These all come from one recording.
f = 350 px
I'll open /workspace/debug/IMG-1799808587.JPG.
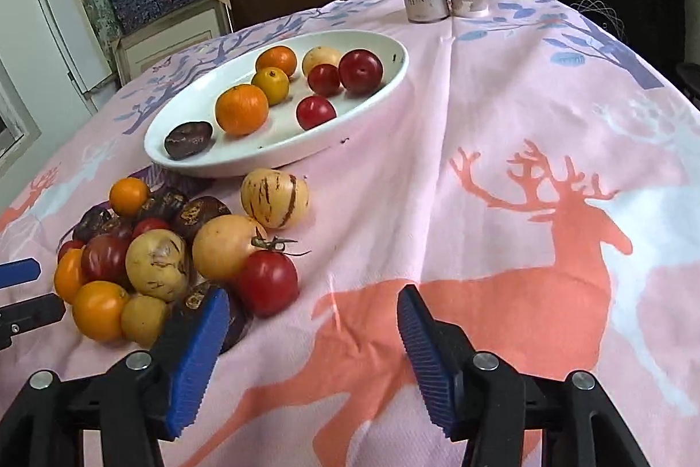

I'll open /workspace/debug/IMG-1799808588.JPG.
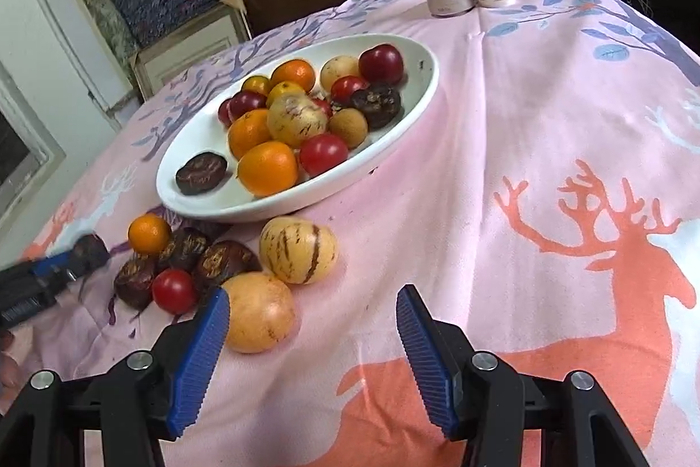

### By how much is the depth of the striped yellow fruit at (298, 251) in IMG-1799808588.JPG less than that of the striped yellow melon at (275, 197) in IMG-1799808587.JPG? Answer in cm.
2.7 cm

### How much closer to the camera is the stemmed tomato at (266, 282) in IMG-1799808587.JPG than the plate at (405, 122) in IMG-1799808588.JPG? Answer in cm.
3.7 cm

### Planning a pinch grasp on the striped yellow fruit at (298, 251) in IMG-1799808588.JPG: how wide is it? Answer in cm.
3.9 cm

